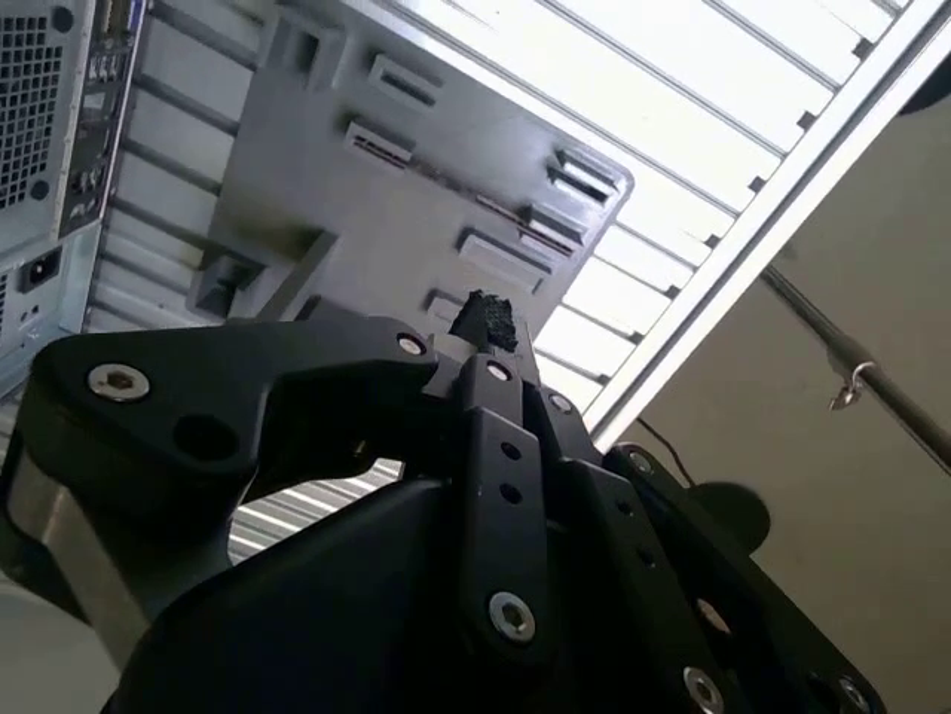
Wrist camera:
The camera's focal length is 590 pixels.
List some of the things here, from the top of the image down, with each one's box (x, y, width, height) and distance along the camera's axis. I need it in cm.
gray plastic tray: [211, 1, 422, 331], 34.4 cm
gray metal pole: [761, 266, 190, 209], 50.1 cm

